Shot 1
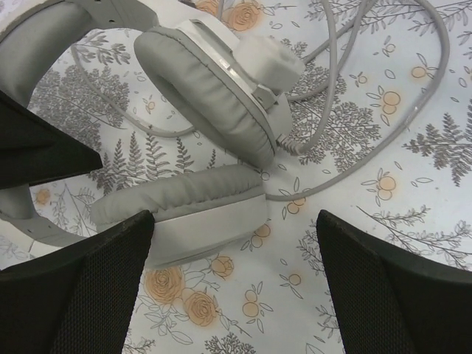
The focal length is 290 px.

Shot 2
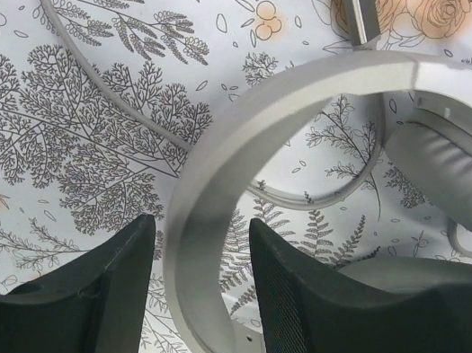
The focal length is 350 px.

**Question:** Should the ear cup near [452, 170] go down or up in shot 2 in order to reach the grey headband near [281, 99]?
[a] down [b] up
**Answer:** b

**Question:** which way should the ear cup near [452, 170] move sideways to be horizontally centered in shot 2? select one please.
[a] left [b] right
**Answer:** a

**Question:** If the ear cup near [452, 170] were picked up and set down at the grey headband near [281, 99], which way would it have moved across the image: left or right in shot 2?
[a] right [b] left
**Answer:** b

